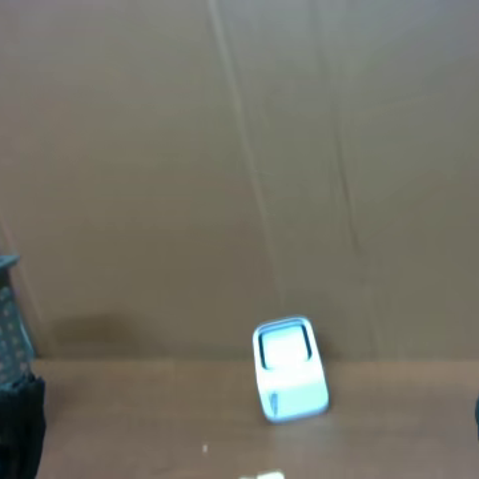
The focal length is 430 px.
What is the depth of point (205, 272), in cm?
76.3
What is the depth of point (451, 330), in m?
0.617
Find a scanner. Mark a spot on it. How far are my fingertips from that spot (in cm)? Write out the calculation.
Where the fingertips would meet: at (270, 395), depth ≈ 9.5 cm
Scanner: at (289, 369), depth ≈ 58.3 cm
Ahead = object depth − fingertip depth = 58.3 − 9.5 = 48.8 cm
Right of the fingertips ≈ 2.5 cm
Down from the fingertips ≈ 14.3 cm
Total distance = √(ahead² + right² + down²) = √(48.8² + 2.5² + 14.3²) = 50.9 cm
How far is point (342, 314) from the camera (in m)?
0.679
